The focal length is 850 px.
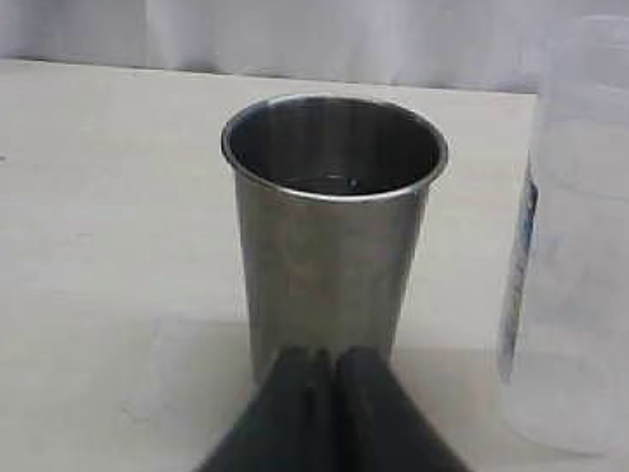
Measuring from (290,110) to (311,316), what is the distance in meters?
0.088

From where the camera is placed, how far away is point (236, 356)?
0.407m

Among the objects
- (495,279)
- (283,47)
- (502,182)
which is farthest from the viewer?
(283,47)

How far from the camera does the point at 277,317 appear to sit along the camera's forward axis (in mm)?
349

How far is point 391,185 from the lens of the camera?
367 mm

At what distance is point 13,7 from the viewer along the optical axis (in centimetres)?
65.2

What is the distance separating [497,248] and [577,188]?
0.626ft

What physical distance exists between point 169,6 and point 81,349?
12.96 inches

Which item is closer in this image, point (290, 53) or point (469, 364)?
point (469, 364)

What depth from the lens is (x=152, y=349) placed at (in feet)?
1.343

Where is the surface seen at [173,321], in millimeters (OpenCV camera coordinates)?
(-70, 42, 427)

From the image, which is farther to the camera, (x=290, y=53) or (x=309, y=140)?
(x=290, y=53)

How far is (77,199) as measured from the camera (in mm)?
518

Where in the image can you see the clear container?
(622,229)

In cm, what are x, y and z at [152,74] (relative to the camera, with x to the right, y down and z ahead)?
(-12.7, -12.7, 67.7)

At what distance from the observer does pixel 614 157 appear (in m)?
0.285

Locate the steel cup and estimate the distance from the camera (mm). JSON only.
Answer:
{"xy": [330, 236], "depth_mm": 312}

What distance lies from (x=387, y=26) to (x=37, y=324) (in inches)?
14.30

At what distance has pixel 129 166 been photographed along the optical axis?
55.3 centimetres
